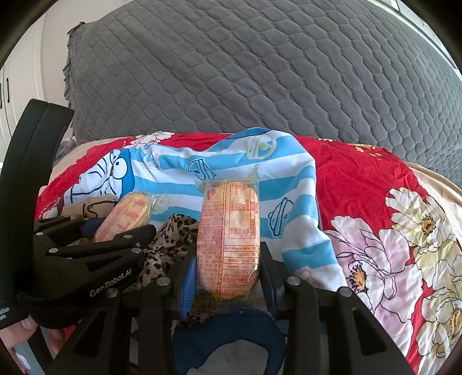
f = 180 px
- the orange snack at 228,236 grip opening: 4 centimetres.
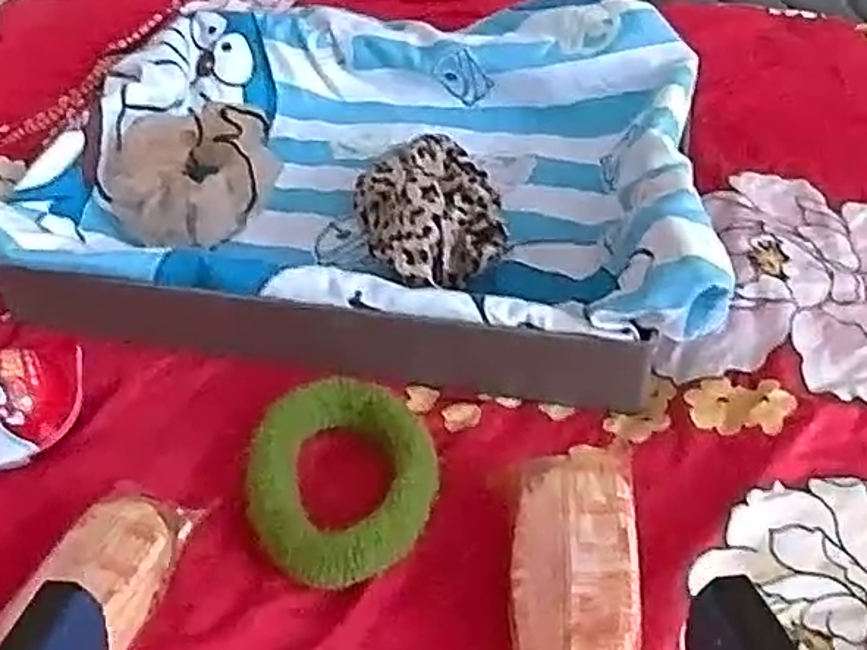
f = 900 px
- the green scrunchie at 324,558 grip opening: 7 centimetres.
